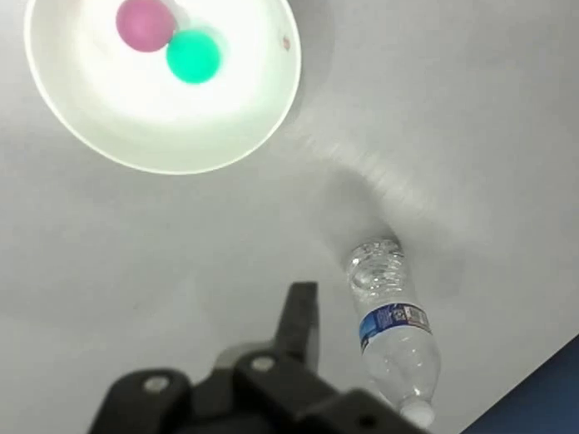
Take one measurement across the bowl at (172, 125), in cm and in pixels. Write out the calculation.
Actual span ≈ 17.7 cm
Opposite edges: (26, 49), (299, 49)
Span in pixels = 299 − 26 = 273 px
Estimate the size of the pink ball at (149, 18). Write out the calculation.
Actual span ≈ 3.9 cm
Opposite edges: (125, 42), (164, 4)
Span in pixels = √((164 − 125)² + (42 − 4)²) = 54 px
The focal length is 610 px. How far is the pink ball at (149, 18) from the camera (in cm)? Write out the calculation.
Depth = focal length × actual span ÷ span in pixels = 610 × 3.9 ÷ 54 = 44.1 cm
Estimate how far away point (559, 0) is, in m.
0.52
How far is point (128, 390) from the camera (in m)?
0.11
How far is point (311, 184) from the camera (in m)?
0.57
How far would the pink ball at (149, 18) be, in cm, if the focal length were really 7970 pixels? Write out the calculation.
Depth = focal length × actual span ÷ span in pixels = 7970 × 3.9 ÷ 54 = 575.6 cm
